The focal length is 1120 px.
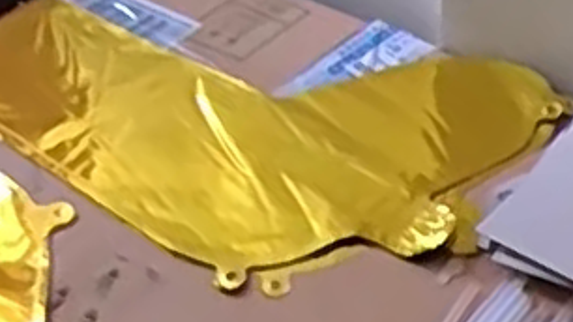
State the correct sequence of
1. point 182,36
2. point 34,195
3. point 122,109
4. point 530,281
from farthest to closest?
point 182,36, point 122,109, point 34,195, point 530,281

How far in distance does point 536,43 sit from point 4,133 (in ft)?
1.10

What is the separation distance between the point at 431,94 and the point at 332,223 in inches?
6.48

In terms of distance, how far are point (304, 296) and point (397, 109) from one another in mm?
192

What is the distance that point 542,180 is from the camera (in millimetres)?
632

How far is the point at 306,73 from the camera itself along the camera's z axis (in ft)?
2.41

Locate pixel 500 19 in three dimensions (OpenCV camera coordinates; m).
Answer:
(0.137, -0.090, 0.705)

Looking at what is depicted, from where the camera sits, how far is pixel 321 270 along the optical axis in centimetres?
59.7

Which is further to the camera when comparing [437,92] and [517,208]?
[437,92]

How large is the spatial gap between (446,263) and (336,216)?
0.228 feet

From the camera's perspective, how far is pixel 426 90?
0.74 metres

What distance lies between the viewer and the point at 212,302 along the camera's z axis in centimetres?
58.4

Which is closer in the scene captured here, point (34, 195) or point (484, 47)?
point (34, 195)

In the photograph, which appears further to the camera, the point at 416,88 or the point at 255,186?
the point at 416,88

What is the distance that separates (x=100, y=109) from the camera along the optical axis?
28.23 inches

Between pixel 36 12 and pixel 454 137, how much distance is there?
30.9 cm

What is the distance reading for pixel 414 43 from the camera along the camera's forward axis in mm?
764

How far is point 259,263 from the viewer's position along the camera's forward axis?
601mm

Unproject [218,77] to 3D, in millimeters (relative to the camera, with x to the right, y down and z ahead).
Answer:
(-43, -53, 725)

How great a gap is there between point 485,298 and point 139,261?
18.4cm

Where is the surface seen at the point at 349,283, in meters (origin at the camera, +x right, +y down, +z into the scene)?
(0.033, 0.064, 0.586)

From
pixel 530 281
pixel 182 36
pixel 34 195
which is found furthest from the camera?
pixel 182 36

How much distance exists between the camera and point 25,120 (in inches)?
28.48
